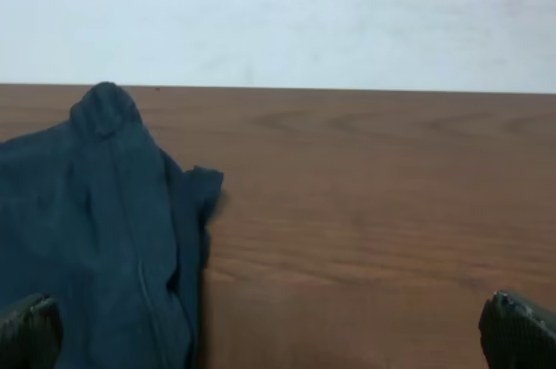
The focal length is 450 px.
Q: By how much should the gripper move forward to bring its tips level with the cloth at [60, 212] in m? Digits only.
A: 0.170
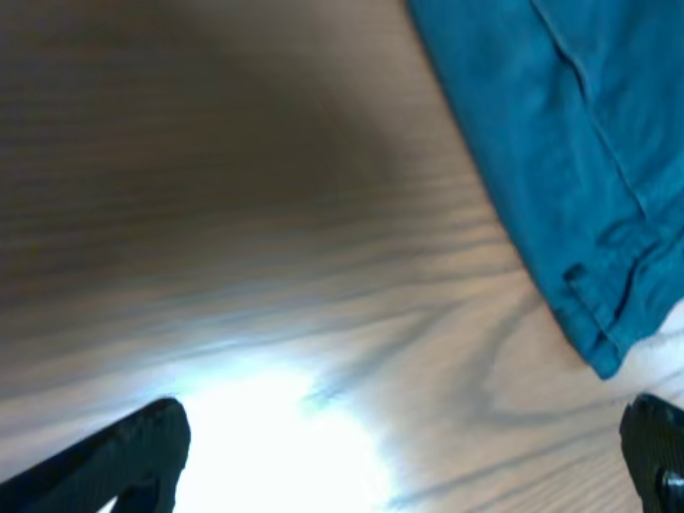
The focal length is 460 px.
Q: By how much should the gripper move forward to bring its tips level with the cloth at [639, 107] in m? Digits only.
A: 0.166
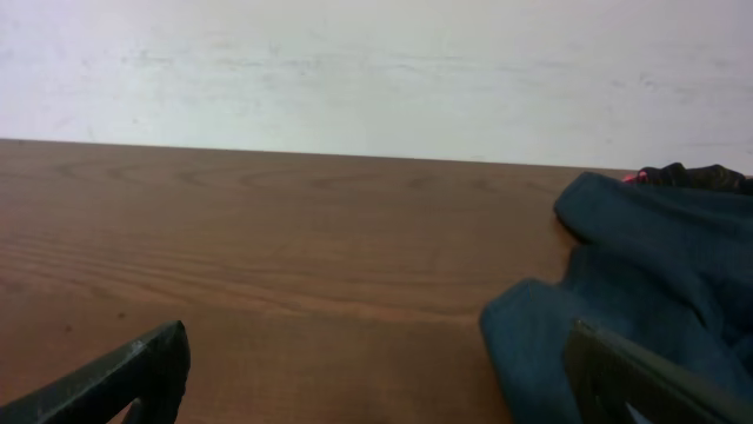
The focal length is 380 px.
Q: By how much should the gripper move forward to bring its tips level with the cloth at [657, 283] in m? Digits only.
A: 0.196
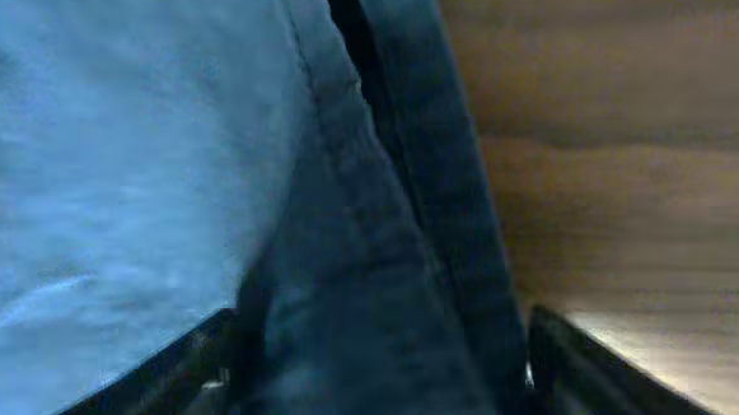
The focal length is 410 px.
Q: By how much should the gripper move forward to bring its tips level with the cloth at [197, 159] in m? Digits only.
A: 0.034
